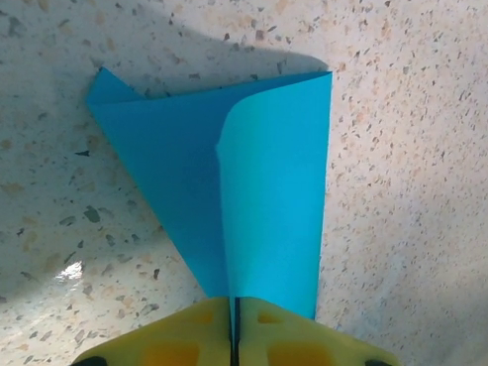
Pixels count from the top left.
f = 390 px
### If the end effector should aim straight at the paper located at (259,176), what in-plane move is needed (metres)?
right: 0.007 and up: 0.019

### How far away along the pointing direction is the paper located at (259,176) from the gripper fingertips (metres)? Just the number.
0.037

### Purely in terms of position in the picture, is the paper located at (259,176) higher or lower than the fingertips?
higher

